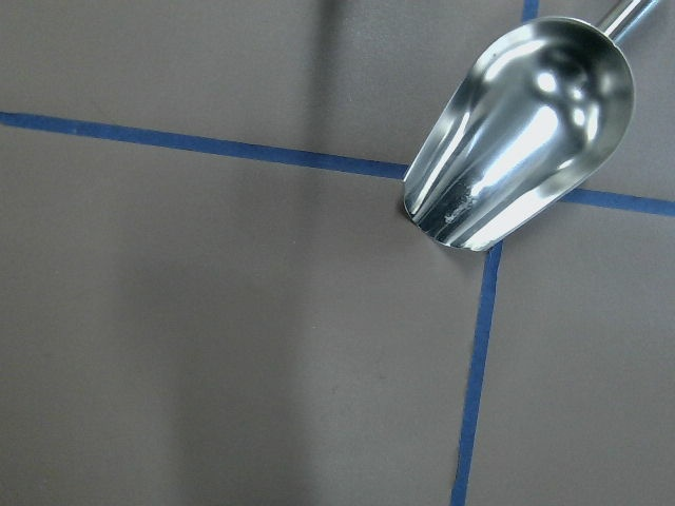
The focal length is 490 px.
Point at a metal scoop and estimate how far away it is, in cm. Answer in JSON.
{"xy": [522, 132], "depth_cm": 29.9}
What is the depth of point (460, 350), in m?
0.328
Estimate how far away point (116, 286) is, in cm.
32.8
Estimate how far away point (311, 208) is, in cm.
32.6
